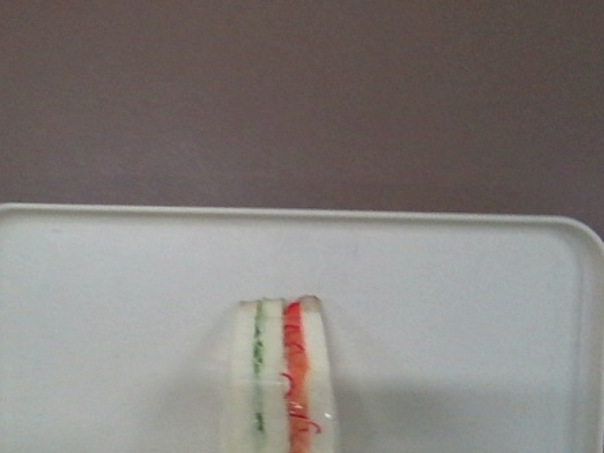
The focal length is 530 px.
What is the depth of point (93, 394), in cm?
31.5
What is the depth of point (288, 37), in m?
0.309
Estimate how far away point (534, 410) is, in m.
0.313
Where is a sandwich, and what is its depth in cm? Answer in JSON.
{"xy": [280, 441], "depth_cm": 22.4}
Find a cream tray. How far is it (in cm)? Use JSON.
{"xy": [81, 327], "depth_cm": 31.3}
